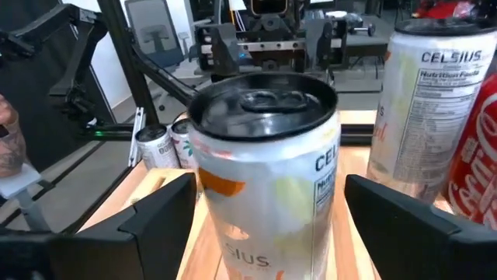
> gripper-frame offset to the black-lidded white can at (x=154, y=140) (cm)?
left by 17.7, down by 9.2, forward by 29.5
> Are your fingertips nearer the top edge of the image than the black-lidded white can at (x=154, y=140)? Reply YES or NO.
NO
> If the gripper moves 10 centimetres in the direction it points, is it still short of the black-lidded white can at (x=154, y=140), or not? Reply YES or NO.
YES
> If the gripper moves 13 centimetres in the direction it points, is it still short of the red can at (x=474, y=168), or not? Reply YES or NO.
NO
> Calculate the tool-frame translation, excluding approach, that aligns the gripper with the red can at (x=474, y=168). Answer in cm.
right by 15.9, down by 3.2
